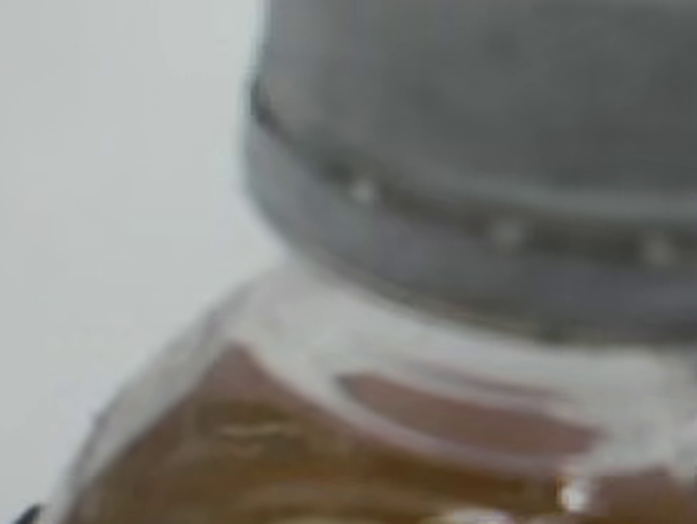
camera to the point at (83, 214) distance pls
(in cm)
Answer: 40 centimeters.
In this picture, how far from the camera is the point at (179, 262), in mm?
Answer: 384 millimeters.
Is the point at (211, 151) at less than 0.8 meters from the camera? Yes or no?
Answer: Yes.
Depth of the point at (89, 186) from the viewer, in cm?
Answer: 42 centimeters.
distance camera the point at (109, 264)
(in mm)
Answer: 377 millimeters.
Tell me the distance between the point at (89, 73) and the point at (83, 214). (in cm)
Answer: 11 centimeters.
